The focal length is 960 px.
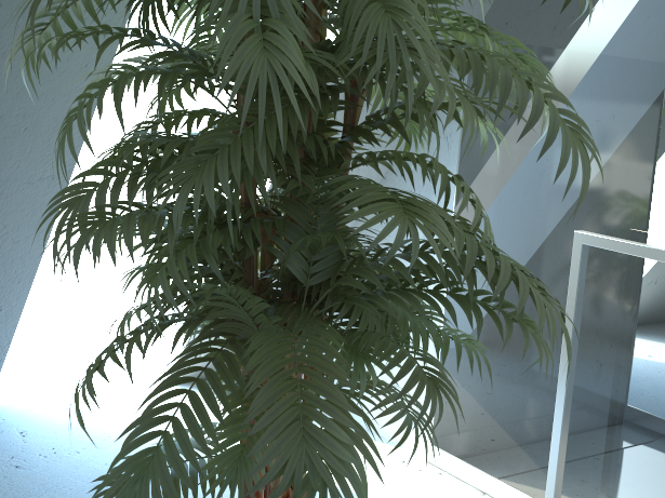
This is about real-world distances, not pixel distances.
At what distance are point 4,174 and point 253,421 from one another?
1.25 meters

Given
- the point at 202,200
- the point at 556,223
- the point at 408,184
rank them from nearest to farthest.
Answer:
1. the point at 202,200
2. the point at 556,223
3. the point at 408,184

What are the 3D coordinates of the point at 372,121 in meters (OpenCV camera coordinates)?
(0.07, -0.21, 1.58)

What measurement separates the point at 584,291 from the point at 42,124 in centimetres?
150

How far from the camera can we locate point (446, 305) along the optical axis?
57.0 inches

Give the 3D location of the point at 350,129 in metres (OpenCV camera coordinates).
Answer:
(0.03, -0.20, 1.58)

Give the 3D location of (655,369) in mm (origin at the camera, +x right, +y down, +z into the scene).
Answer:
(811, 302, 2437)

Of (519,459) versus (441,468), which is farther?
(441,468)

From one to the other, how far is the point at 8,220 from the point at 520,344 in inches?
59.0

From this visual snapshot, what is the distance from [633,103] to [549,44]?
1.09 ft

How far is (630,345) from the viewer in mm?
2494

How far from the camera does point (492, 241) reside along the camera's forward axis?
1.50 metres

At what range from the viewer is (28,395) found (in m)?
3.42

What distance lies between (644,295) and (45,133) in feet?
5.24

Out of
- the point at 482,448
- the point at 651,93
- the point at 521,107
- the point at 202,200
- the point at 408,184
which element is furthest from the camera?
the point at 408,184

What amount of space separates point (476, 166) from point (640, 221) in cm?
61

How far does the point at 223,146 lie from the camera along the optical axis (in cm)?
138

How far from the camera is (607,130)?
252 centimetres

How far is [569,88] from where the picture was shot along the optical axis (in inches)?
103

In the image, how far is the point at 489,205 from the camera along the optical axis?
2.88m

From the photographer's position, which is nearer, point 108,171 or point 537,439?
point 108,171

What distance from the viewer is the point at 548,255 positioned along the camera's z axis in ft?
8.87

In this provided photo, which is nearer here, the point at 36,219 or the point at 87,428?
the point at 36,219
